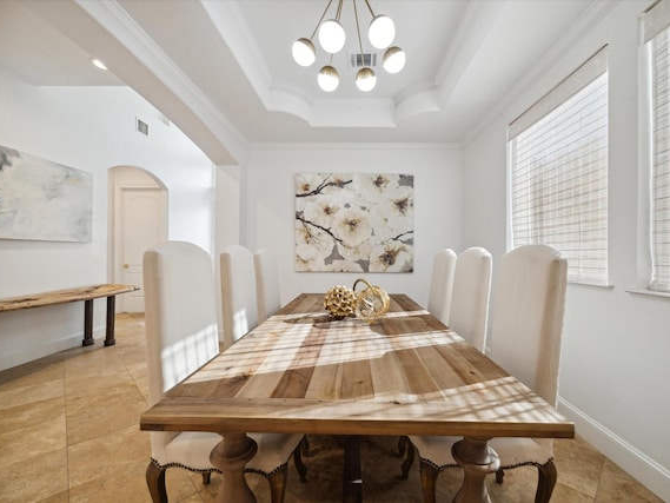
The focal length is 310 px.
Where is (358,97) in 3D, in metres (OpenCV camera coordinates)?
(0.27, -1.72, 3.43)

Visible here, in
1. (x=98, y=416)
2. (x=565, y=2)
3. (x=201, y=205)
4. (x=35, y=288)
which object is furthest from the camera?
(x=201, y=205)

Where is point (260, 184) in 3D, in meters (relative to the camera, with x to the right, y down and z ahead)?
(-0.97, -0.89, 4.15)

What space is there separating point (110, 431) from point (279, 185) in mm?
2980

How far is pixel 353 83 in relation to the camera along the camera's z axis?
3127 mm

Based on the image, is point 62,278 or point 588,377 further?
point 62,278

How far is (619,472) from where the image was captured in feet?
4.89

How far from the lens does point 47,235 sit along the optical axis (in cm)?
345

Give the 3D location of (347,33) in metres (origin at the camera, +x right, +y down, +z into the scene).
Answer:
(0.11, -1.73, 2.46)

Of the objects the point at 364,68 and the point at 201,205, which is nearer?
the point at 364,68

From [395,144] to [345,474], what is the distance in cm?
372

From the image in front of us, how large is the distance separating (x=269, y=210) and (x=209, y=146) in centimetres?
103

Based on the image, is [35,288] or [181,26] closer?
[181,26]

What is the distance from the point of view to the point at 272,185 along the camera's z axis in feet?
13.6

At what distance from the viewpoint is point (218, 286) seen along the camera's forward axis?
414cm

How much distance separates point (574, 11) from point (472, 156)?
6.25 ft

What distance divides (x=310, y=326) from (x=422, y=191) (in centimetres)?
301

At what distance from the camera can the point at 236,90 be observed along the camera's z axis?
2.82 meters

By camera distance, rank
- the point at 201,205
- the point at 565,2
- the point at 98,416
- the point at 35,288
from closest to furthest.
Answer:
the point at 565,2 < the point at 98,416 < the point at 35,288 < the point at 201,205

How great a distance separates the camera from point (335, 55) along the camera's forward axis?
2.72 m

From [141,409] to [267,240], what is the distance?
2278mm

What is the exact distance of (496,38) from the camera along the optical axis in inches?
79.1

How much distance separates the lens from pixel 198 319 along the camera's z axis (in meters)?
1.30
